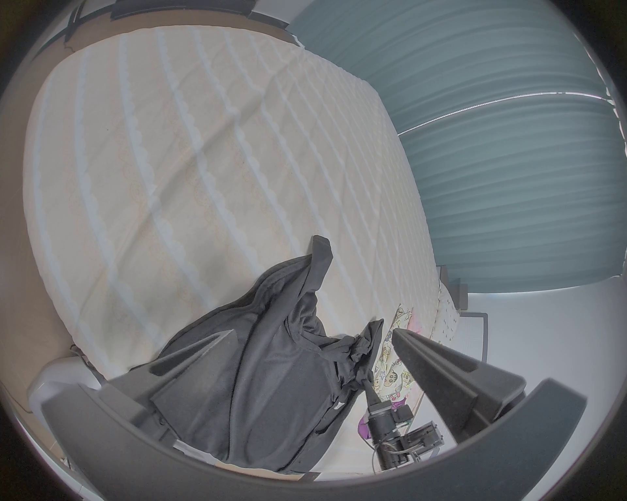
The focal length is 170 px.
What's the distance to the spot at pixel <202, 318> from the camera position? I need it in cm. Along the camera's viewing axis, the spot at pixel <202, 318> is 17.1 cm out.
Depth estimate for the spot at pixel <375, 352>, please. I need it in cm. The distance from the camera to the spot at pixel <375, 352> is 37.7 cm.
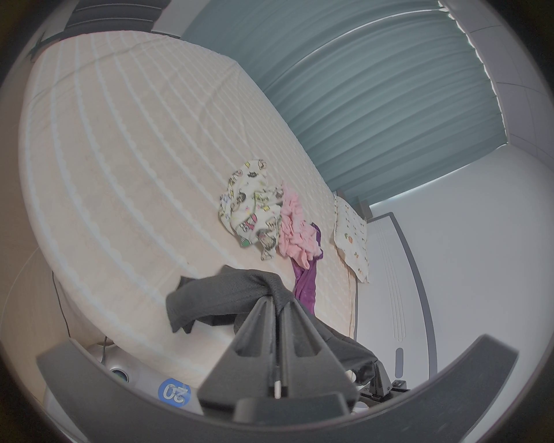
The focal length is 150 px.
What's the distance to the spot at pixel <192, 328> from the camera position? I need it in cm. Along the camera's viewing axis, the spot at pixel <192, 328> is 21.1 cm out.
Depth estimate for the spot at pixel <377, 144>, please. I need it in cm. The distance from the camera to the spot at pixel <377, 144> is 122.4 cm.
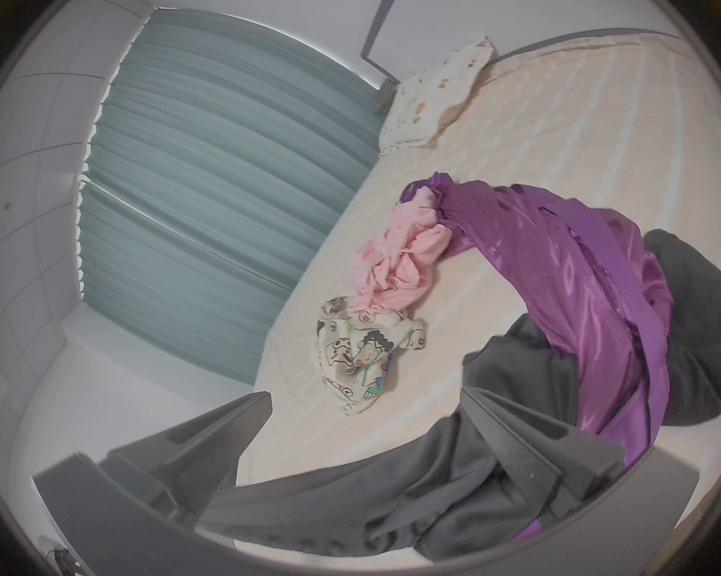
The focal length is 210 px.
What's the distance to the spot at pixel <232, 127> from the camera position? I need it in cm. Along the camera's viewing axis, the spot at pixel <232, 127> is 107.6 cm out.
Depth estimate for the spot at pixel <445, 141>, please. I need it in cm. The distance from the camera to the spot at pixel <445, 141> is 47.6 cm.
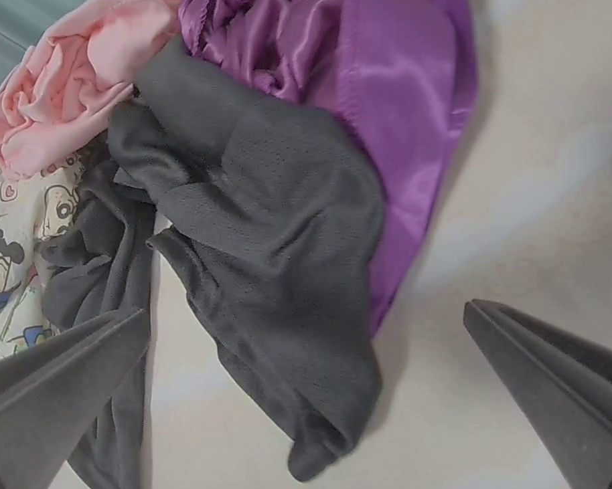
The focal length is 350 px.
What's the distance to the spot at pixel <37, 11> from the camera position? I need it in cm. Along the camera's viewing axis, the spot at pixel <37, 11> is 99.9 cm out.
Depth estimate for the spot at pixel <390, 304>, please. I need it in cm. The distance from the camera to the spot at pixel <390, 304> is 12.6 cm.
